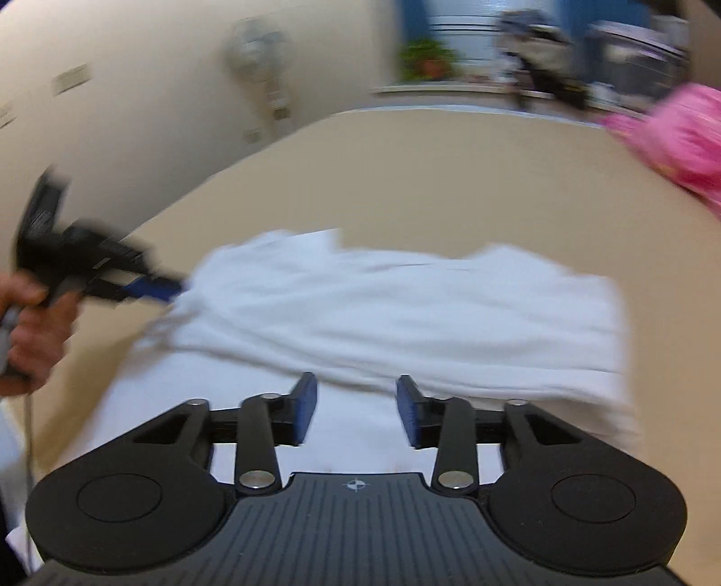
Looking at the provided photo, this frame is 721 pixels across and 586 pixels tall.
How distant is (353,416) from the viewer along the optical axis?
241 millimetres

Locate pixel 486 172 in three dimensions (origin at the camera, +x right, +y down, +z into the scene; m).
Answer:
(0.247, -0.253, 0.589)

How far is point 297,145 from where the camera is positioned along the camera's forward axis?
0.942m

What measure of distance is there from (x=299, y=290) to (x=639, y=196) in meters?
0.684

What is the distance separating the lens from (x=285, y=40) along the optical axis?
4.736 ft

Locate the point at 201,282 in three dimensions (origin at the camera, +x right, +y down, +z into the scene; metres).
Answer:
(-0.204, -0.027, 0.401)

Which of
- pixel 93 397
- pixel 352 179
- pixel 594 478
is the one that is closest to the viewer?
pixel 594 478

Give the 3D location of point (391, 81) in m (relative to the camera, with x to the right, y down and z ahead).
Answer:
(0.203, -1.422, 1.821)

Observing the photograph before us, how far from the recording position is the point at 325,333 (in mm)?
308

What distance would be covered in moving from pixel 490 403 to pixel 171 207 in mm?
799

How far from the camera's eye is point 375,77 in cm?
171.2

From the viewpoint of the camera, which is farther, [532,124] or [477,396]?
[532,124]

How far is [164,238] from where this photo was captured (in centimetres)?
57.4

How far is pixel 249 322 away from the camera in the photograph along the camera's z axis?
1.097 ft

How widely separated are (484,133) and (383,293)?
76.0 cm

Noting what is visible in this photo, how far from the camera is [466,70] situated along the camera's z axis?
5.874 ft

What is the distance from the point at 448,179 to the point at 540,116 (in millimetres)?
905

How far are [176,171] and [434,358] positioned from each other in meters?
1.837

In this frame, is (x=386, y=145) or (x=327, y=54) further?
(x=327, y=54)

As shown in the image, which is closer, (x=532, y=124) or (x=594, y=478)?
(x=594, y=478)

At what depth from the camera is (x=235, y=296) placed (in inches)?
14.54

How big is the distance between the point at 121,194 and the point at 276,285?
153.3 cm

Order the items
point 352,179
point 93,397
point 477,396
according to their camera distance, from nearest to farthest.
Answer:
point 477,396 < point 93,397 < point 352,179
